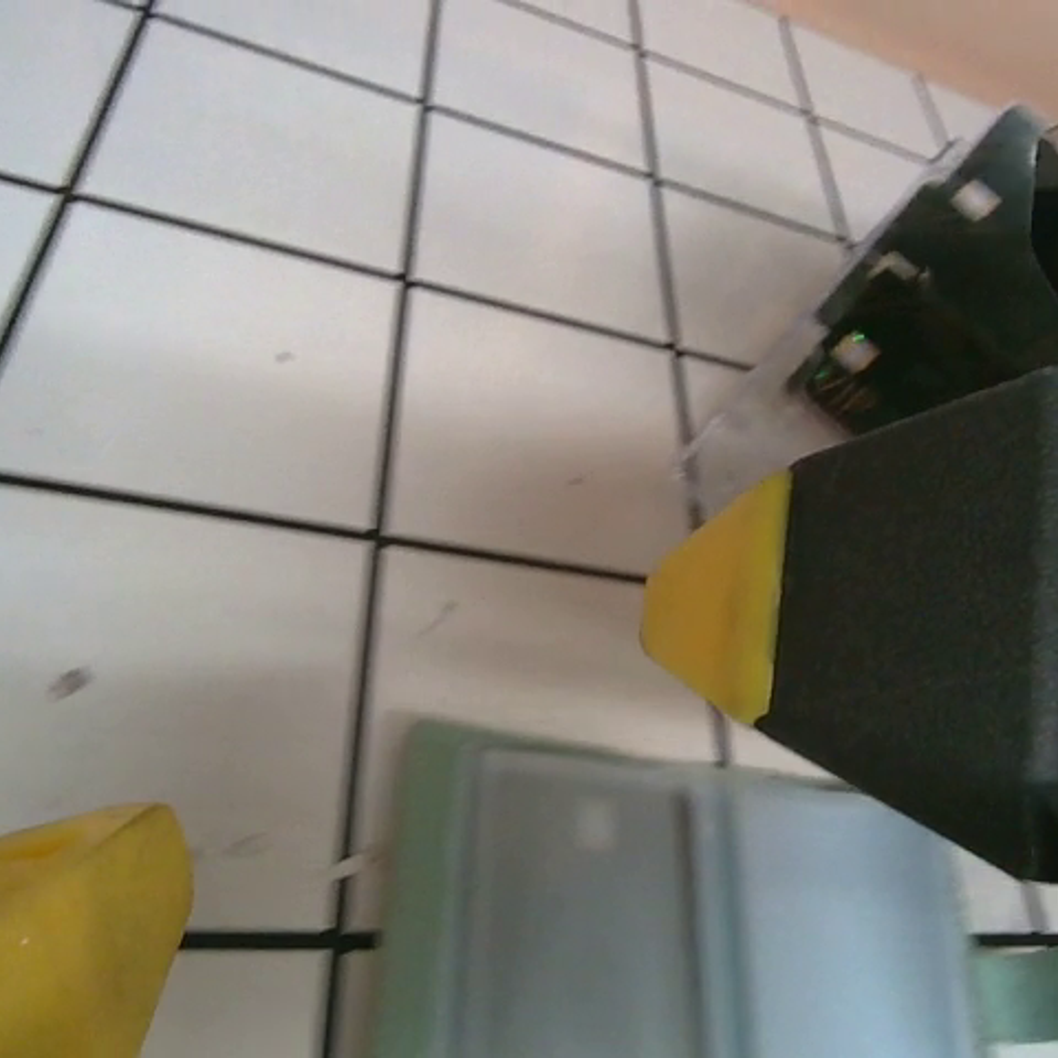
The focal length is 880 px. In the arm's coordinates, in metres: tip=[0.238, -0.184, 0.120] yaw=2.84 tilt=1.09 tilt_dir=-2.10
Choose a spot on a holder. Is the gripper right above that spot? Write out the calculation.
Holder: pixel (785, 860)
Going straight down, the gripper lands at: (398, 973)
Gap right in the image ≈ 0.099 m
Gap up in the image ≈ 0.032 m
Image right, in the arm's axes = (cos(yaw), sin(yaw)) = (cos(2.84), sin(2.84)) = (-0.955, 0.297)
Image up, in the arm's axes = (-sin(yaw), cos(yaw)) = (-0.297, -0.955)
Move = gap right × image right + gap up × image up = 0.099 × (-0.955, 0.297) + 0.032 × (-0.297, -0.955) = (-0.104, -0.001) m
New position = tip + move = (0.238, -0.184) + (-0.104, -0.001) = (0.134, -0.185) m
Distance to move = √((-0.104)² + (-0.001)²) = 0.104 m
Lined up (within 0.02 m)? 0.104 ≥ 0.02, so no
